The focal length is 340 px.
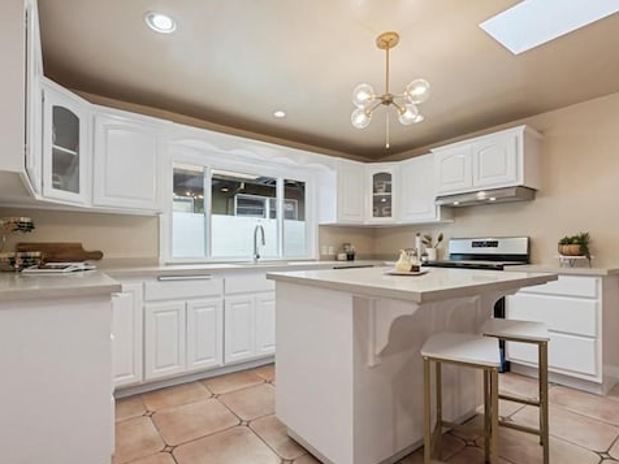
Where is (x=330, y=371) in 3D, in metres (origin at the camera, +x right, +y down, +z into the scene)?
(0.09, 0.65, 1.56)

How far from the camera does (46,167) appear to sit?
2.06 m

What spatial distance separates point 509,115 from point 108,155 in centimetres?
362

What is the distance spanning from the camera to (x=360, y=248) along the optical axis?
4.88 metres

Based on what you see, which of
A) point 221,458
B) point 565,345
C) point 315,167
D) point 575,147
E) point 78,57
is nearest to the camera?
point 221,458

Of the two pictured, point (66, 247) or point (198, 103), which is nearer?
point (66, 247)

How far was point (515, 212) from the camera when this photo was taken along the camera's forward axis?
3595 millimetres

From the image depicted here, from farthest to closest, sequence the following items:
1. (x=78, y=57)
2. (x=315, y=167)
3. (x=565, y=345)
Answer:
(x=315, y=167) > (x=565, y=345) > (x=78, y=57)

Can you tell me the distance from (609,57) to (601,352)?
2076 millimetres

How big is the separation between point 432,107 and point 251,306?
246 cm

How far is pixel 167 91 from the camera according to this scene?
8.99ft

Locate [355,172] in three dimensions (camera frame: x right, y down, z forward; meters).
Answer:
(0.57, -0.75, 4.36)

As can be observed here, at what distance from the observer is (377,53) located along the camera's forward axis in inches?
90.9

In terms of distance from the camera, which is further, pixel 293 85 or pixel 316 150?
pixel 316 150

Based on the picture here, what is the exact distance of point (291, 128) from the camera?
3.72 metres

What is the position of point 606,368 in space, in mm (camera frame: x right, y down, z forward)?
(2235, 1040, 2674)

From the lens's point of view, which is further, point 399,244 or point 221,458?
point 399,244

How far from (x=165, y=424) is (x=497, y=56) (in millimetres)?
3220

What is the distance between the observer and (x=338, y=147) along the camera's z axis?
178 inches

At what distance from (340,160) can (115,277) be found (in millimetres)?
2852

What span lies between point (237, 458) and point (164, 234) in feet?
6.68

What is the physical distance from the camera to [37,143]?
1761mm

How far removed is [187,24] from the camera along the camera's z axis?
1.93m
